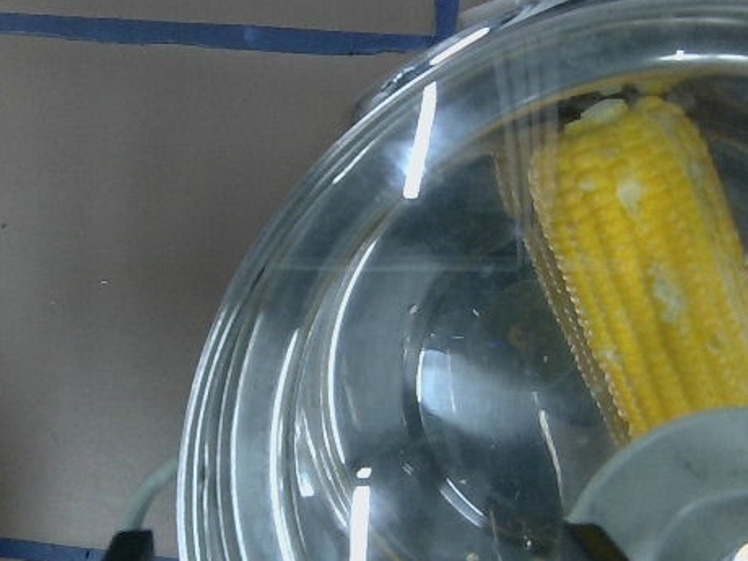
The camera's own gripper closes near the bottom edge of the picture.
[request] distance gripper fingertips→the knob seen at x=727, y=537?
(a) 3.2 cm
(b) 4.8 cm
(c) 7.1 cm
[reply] c
